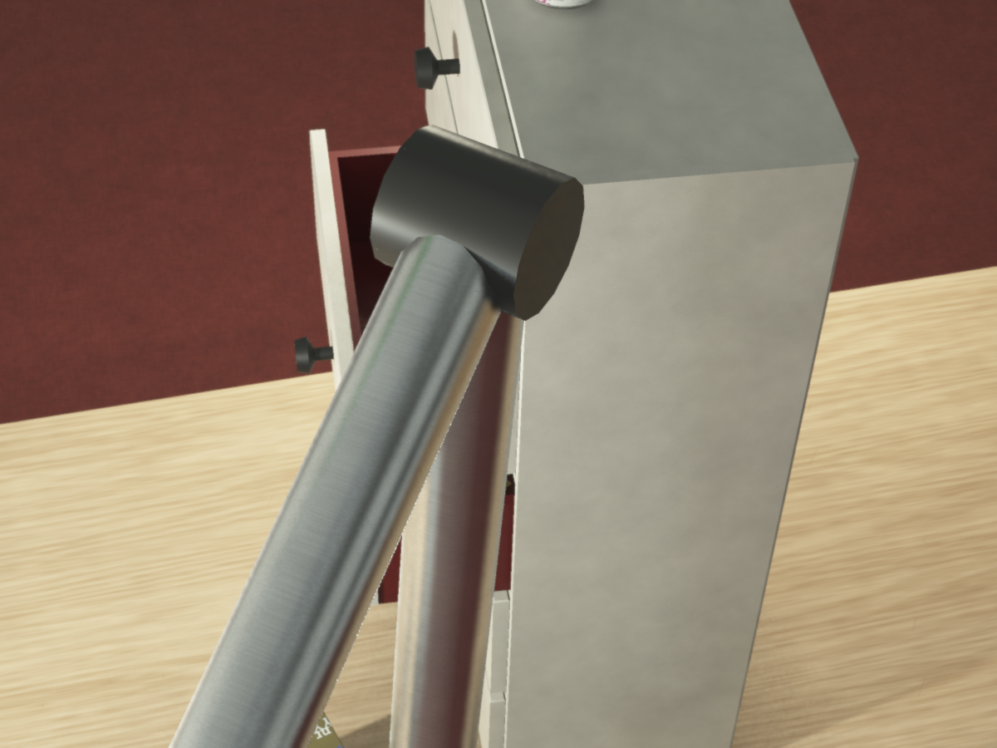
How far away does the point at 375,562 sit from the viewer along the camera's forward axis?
0.78m

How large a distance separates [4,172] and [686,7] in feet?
7.33

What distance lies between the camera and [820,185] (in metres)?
1.00

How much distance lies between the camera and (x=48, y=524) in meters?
1.62

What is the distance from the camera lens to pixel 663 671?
1.34m

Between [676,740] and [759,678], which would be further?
[759,678]

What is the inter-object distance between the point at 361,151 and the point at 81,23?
2.14 metres

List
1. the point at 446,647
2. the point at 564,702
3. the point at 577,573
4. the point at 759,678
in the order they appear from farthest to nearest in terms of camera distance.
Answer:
the point at 759,678 → the point at 564,702 → the point at 577,573 → the point at 446,647

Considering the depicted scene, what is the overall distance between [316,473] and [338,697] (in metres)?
0.76

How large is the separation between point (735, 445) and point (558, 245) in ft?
1.18

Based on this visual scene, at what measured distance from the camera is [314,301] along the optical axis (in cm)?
290.2

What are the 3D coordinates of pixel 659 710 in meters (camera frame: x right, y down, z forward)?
(0.123, 0.258, 1.379)

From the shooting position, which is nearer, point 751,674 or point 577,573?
point 577,573

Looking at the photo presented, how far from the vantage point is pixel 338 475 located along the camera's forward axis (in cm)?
77.8

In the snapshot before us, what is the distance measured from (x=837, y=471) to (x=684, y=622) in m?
0.44

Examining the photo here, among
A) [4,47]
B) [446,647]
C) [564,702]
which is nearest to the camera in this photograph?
[446,647]

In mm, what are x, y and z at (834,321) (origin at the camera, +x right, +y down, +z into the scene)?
(341, -54, 1824)

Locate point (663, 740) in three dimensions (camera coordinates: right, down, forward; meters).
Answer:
(0.130, 0.289, 1.413)

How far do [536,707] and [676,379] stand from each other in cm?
35.8

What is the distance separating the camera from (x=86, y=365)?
2.79 metres

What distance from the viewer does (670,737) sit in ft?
4.63

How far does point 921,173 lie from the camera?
10.349 ft
